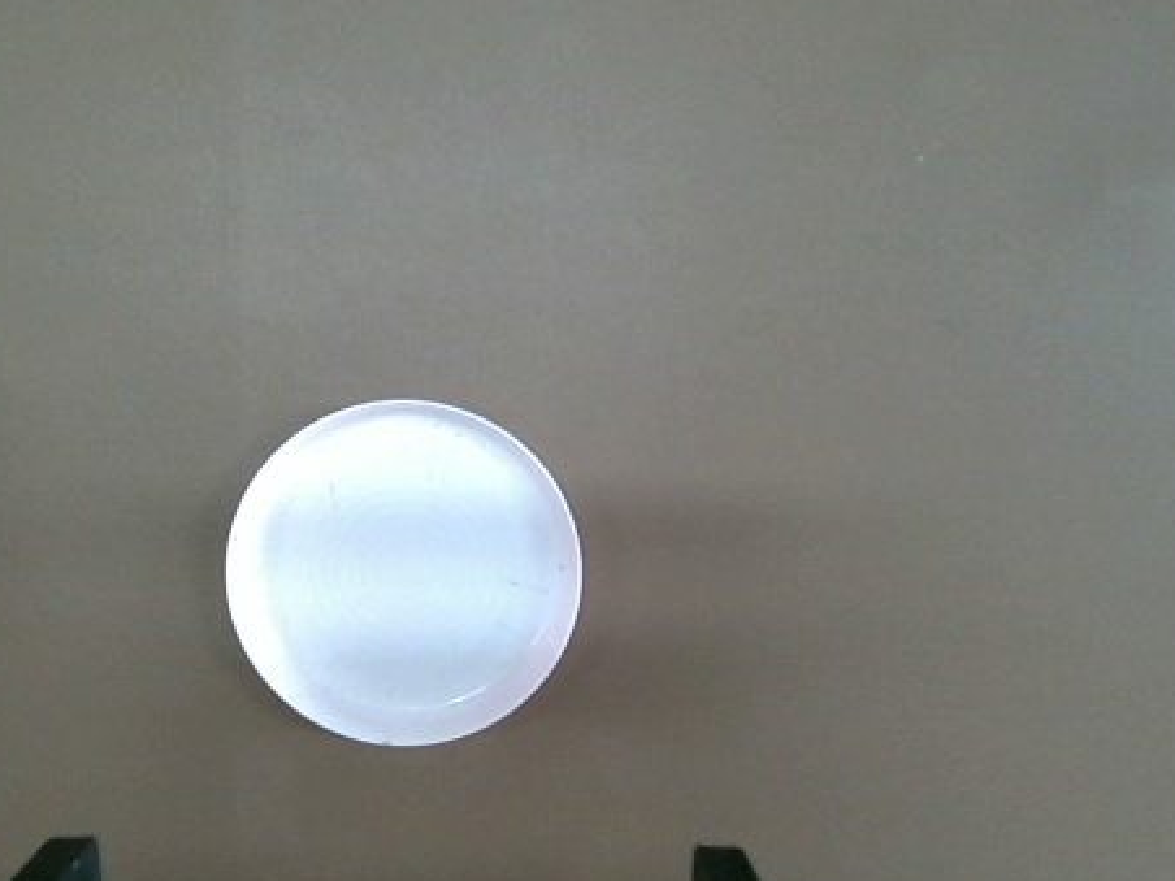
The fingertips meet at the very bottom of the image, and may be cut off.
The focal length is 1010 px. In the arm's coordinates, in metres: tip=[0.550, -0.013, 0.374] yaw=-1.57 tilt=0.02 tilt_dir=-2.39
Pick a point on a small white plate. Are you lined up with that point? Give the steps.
Small white plate: pixel (404, 549)
Spot straight below the gripper: (433, 523)
Error right in the picture ≈ -0.016 m
Error up in the picture ≈ -0.014 m
Picture right, in the arm's axes = (cos(yaw), sin(yaw)) = (cos(-1.57), sin(-1.57)) = (0.001, -1.000)
Picture up, in the arm's axes = (-sin(yaw), cos(yaw)) = (1.000, 0.001)
Move = error right × picture right + error up × picture up = -0.016 × (0.001, -1.000) + (-0.014) × (1.000, 0.001) = (-0.014, 0.016) m
Target = tip + move = (0.550, -0.013) + (-0.014, 0.016) = (0.536, 0.003) m
Length of the move = √((-0.014)² + 0.016²) = 0.021 m
Lined up (within 0.02 m)? 0.021 ≥ 0.02, so no
